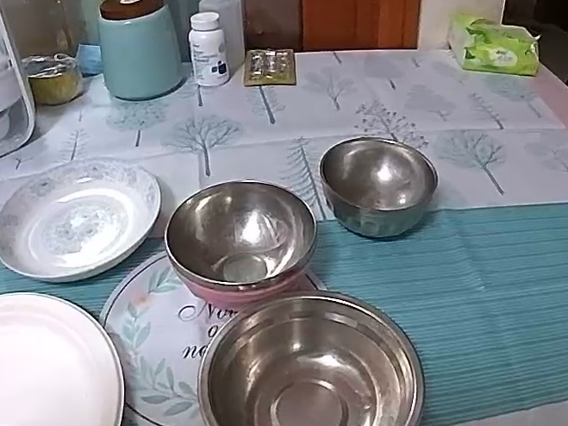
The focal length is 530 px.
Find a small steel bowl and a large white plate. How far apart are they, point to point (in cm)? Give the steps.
Small steel bowl: at (311, 387), depth ≈ 38.7 cm
Large white plate: at (28, 364), depth ≈ 41.5 cm
Offset across the image ≈ 23.1 cm
Depth offset = 41.5 − 38.7 = 2.8 cm
Total distance = √(offset across the image² + depth offset²) = √(23.1² + 2.8²) = 23.3 cm
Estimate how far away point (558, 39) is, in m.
2.457
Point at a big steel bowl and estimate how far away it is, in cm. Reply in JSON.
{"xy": [239, 243], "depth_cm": 44.3}
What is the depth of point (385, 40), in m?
0.752
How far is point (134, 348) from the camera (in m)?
0.422
